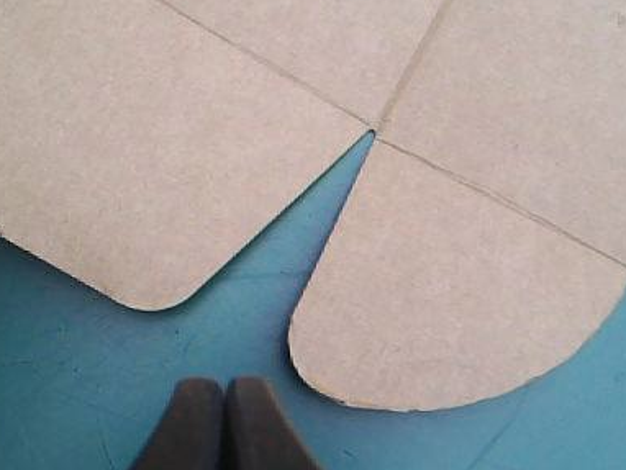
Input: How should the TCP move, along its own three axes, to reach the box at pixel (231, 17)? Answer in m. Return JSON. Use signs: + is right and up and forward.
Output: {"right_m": 0.004, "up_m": 0.042, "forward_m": 0.174}
